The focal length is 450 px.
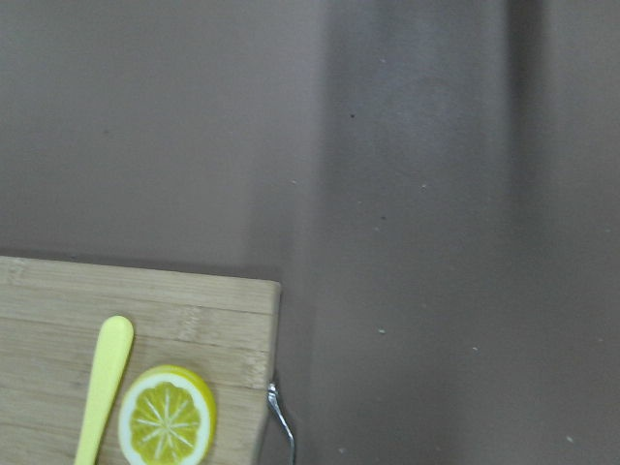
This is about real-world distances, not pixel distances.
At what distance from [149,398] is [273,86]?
0.22m

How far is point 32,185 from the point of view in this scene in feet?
1.12

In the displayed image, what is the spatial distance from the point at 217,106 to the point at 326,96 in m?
0.08

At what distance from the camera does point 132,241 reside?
320 mm

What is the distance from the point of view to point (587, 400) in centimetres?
25.5

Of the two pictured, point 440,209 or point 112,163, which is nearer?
point 440,209

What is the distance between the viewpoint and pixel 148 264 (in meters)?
0.32

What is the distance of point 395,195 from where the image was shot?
0.29 m

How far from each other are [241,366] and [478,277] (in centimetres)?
15.5

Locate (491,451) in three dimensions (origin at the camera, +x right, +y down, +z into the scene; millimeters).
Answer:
(105, 128, 260)

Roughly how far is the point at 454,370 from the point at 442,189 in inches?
4.42

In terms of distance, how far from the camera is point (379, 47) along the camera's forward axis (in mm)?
310

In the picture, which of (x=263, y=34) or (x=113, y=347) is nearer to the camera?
(x=113, y=347)

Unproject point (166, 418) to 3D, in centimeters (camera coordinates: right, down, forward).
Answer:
(-8.5, 10.9, 26.2)

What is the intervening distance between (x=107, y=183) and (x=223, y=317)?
14.0 cm

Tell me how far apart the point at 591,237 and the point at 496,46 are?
0.14 meters

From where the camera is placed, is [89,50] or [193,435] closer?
[193,435]

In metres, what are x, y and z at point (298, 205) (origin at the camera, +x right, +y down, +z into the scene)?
(-0.008, -0.017, 0.302)

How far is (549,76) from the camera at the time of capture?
287 mm

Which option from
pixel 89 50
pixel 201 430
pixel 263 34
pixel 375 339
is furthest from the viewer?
pixel 89 50

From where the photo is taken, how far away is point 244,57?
0.33m

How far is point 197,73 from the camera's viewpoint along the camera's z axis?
0.33 m

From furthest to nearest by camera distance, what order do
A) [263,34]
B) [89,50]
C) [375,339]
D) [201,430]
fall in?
[89,50], [263,34], [375,339], [201,430]
